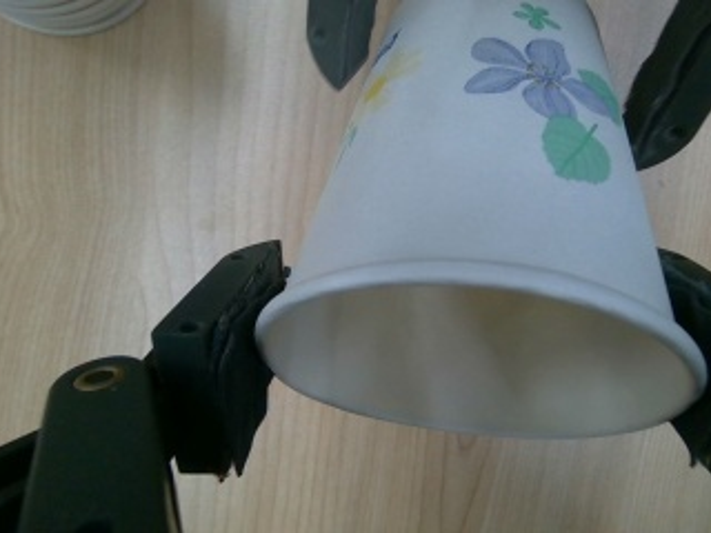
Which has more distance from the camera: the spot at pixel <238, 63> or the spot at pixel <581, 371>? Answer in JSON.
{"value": "spot at pixel <238, 63>"}
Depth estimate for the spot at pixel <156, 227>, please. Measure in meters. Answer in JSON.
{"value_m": 0.183}
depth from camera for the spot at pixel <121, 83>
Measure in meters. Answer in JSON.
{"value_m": 0.179}
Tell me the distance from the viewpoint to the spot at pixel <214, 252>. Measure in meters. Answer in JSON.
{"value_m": 0.184}
